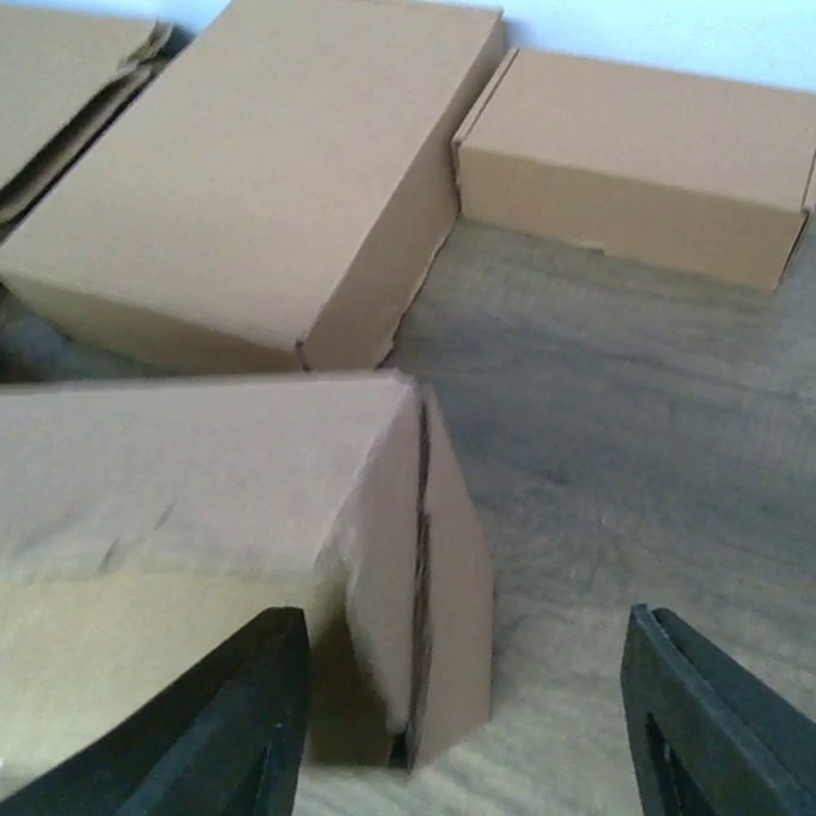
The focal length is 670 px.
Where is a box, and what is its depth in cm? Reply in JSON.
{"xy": [665, 169], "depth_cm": 32.8}
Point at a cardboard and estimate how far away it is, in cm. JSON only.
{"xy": [22, 85], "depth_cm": 49.7}
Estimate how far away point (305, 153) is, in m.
0.345
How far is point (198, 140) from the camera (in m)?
0.360
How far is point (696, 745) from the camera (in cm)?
7.4
